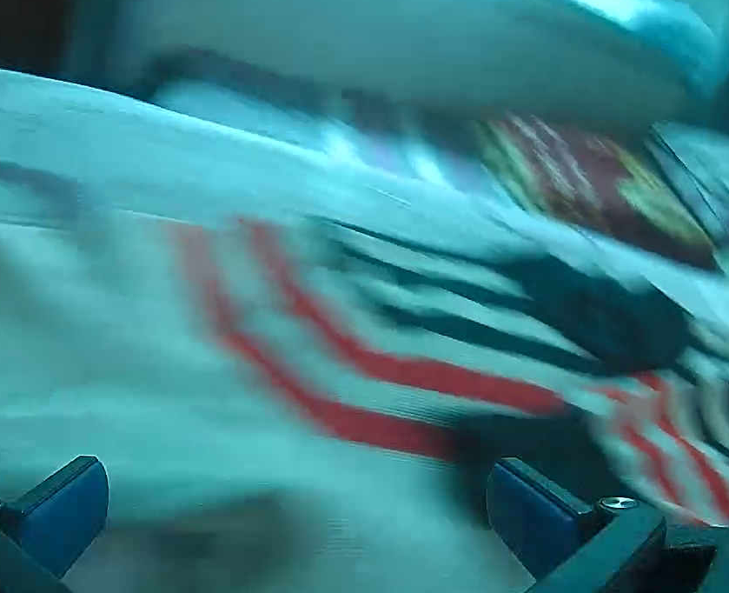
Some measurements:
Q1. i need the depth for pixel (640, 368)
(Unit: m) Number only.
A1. 0.34

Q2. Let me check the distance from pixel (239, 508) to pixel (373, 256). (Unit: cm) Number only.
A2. 18

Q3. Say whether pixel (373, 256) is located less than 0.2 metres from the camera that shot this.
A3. no

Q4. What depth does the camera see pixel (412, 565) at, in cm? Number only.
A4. 19

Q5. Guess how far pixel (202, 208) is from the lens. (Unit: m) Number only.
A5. 0.33

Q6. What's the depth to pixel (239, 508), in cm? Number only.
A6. 18

